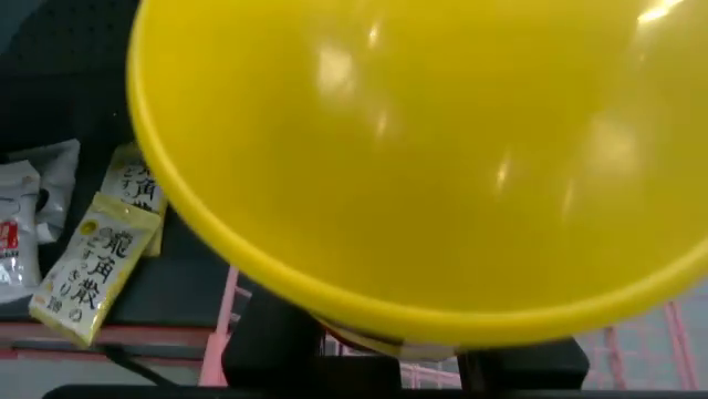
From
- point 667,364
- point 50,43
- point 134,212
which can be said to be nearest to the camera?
point 667,364

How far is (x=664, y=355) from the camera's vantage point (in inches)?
13.56

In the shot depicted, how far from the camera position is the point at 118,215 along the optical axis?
54.4 centimetres

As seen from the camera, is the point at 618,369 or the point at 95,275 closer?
the point at 618,369

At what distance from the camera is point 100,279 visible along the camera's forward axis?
0.501 metres

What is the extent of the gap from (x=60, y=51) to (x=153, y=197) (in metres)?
0.214

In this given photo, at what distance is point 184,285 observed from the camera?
50.8cm

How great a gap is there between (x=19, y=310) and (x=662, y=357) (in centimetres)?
79.0

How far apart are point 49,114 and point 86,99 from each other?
0.316ft

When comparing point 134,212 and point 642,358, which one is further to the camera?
point 134,212

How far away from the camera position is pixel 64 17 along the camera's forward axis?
1.317 ft

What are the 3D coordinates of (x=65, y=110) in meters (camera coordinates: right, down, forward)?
(-0.425, -0.135, 0.541)

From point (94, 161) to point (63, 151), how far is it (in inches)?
1.76

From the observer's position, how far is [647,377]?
0.340 m

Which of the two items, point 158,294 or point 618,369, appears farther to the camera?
point 158,294

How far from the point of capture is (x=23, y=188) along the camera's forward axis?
56.0cm

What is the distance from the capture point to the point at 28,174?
56.6 cm

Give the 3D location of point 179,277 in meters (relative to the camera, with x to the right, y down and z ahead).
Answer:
(-0.242, 0.108, 0.514)

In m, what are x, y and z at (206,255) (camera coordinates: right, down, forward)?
(-0.208, 0.078, 0.521)

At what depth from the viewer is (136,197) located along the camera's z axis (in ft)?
1.815

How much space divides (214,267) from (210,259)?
0.045 feet

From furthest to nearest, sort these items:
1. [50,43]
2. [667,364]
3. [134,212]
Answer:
[134,212] > [50,43] > [667,364]
